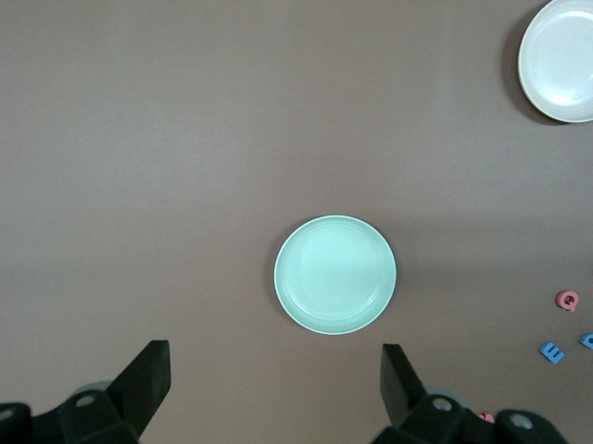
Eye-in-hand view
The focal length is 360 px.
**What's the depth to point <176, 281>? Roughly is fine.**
0.60m

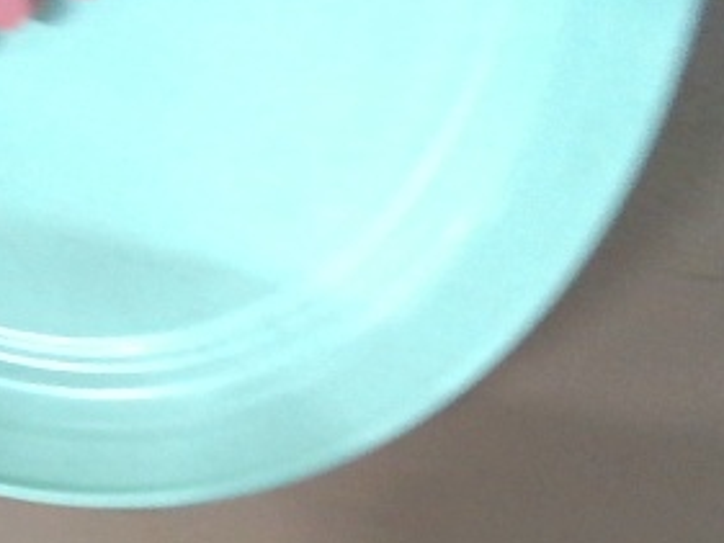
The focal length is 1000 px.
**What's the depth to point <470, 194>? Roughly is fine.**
0.15m

